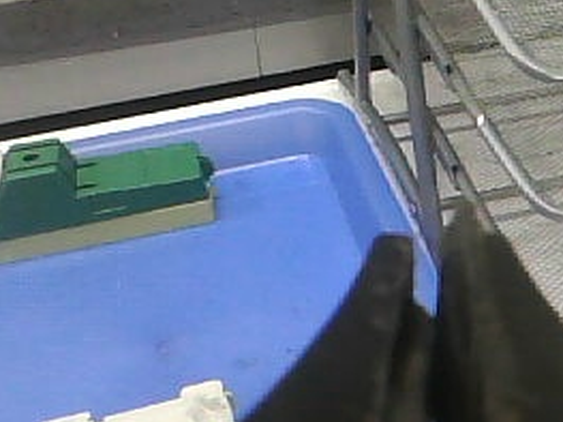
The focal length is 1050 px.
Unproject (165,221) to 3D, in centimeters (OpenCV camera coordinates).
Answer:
(-6.3, 0.5, 60.7)

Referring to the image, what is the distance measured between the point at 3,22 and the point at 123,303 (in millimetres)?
220

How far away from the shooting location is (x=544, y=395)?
0.082 metres

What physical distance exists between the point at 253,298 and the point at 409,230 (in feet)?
0.283

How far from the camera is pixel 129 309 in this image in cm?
56.1

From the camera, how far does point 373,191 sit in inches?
22.52

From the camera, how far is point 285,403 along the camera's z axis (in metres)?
0.087

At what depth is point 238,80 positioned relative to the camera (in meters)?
0.737

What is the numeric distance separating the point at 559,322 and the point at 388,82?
2.090ft

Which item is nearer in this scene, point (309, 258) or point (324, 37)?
point (309, 258)

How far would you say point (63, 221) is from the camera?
599 millimetres

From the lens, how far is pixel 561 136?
0.622 m

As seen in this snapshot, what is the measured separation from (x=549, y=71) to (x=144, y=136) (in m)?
0.305

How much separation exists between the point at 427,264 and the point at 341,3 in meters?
0.247

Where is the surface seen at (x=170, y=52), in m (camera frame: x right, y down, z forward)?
(-0.074, -0.106, 0.714)

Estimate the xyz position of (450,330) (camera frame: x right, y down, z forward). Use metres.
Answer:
(0.017, 0.012, 0.106)

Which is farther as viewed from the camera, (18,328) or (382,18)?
(382,18)

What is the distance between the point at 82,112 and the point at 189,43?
0.085 meters

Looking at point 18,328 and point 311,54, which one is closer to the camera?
point 18,328

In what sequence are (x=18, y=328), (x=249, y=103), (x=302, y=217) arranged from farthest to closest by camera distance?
(x=249, y=103) → (x=302, y=217) → (x=18, y=328)

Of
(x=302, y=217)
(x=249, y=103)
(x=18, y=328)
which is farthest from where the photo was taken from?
(x=249, y=103)

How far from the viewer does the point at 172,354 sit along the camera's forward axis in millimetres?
528

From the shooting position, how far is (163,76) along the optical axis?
0.724 m
